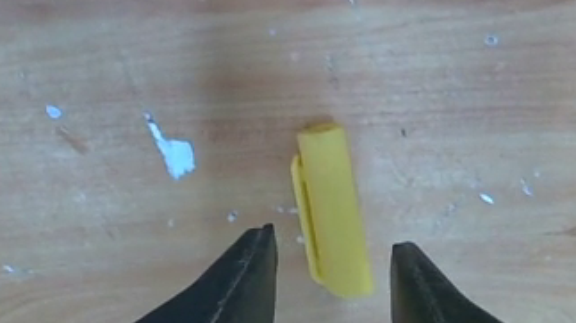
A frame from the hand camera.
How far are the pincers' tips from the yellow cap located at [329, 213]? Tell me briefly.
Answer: The distance separating the yellow cap located at [329, 213] from the fingertips is 1.8 cm.
